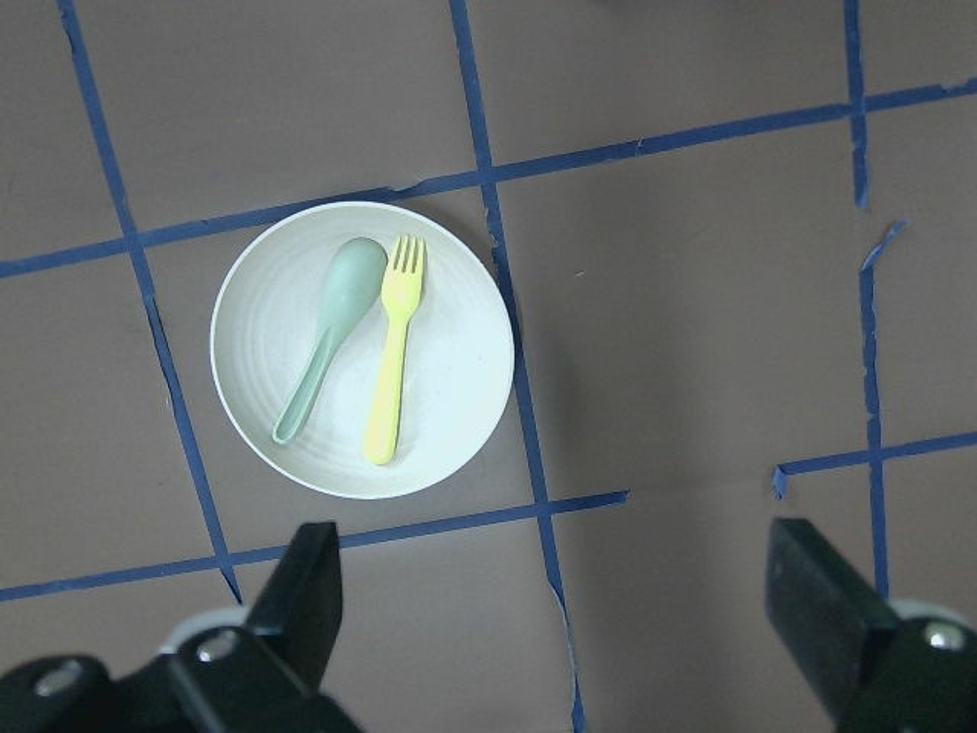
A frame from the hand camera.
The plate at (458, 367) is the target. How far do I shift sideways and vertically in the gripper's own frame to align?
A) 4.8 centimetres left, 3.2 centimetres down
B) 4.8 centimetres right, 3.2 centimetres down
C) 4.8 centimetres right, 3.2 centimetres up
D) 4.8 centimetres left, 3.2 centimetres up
A
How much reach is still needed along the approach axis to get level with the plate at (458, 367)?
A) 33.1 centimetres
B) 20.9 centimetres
A
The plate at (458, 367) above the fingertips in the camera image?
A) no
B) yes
B
